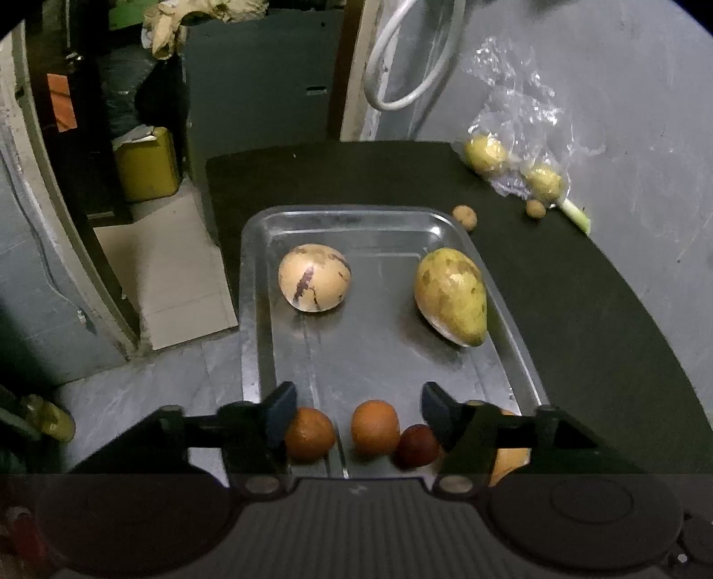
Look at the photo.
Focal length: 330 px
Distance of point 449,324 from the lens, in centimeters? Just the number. 22.4
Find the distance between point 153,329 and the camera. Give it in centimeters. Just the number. 99.6
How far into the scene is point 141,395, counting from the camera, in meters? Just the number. 0.859
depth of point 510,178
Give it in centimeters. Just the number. 40.8
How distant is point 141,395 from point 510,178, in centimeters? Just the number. 111.6
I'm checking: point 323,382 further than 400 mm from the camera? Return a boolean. false
